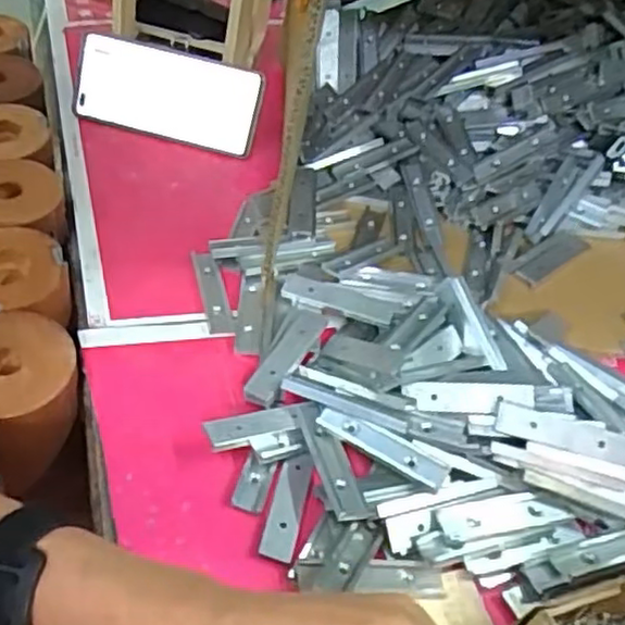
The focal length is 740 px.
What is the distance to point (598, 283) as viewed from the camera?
0.601m

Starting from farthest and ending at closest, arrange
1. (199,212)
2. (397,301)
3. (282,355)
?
(199,212) > (397,301) > (282,355)

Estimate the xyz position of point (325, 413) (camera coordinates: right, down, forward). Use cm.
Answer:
(0.7, 6.0, 44.9)

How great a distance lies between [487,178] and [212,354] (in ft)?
0.962

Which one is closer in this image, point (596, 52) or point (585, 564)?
point (585, 564)

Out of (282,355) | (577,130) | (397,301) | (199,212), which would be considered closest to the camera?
(282,355)

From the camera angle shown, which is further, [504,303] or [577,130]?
[577,130]

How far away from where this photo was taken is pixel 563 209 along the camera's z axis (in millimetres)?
637

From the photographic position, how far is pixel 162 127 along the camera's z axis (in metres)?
0.644

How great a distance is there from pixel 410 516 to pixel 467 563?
39mm

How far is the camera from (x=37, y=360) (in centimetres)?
43.0

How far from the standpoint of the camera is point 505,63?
0.672 meters

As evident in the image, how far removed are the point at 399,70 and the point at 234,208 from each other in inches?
8.67

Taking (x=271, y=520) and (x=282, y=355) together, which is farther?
(x=282, y=355)

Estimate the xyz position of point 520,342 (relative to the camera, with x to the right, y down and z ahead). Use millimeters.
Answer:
(142, 20, 530)

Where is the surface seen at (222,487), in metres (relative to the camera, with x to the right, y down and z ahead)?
(-0.053, 0.101, 0.428)

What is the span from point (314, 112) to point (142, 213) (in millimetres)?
196

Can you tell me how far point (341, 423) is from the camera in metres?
0.447

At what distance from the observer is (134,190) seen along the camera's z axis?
0.596 metres

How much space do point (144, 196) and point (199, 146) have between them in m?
0.084

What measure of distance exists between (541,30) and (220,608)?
60.8 centimetres

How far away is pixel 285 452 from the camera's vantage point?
44.3 centimetres

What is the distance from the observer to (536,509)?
441mm
